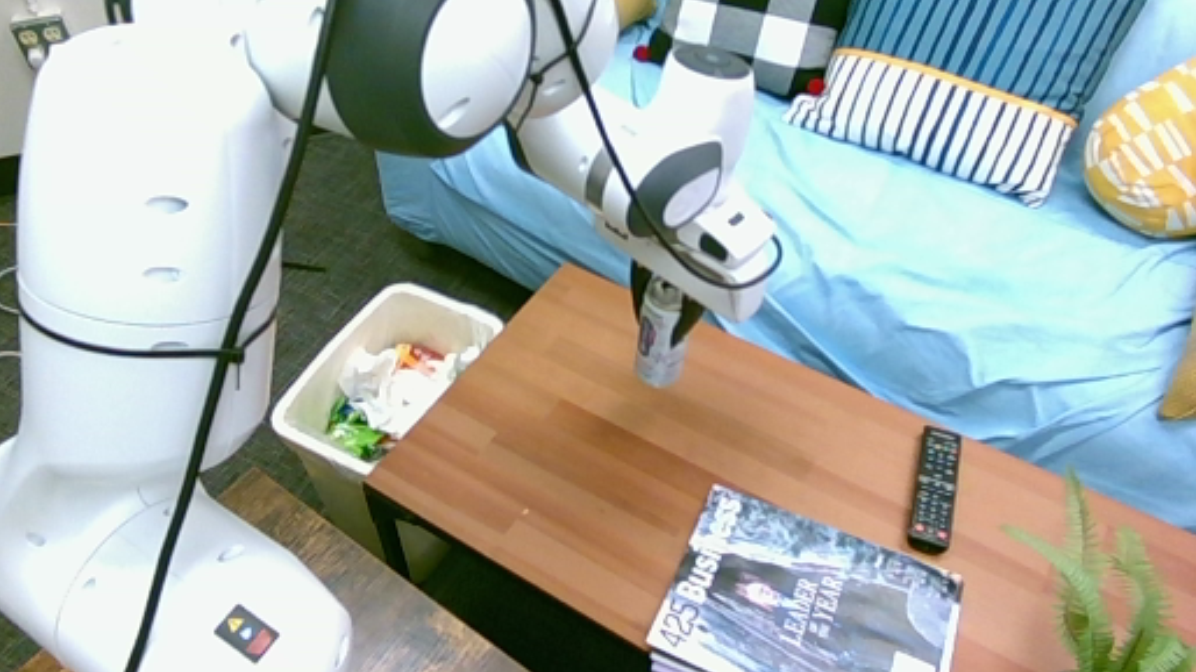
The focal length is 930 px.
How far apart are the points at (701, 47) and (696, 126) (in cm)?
7.7
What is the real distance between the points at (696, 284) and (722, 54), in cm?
23.6
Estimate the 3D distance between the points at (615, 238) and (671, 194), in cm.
23.5
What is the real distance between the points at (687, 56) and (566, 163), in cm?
13.3
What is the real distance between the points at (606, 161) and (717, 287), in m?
0.213
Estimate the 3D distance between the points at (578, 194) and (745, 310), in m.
0.219
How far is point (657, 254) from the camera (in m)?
0.942
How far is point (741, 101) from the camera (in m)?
0.780
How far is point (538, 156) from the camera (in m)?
0.794
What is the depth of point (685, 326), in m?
0.982
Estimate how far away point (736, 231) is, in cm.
85.2
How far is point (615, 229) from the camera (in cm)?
97.1
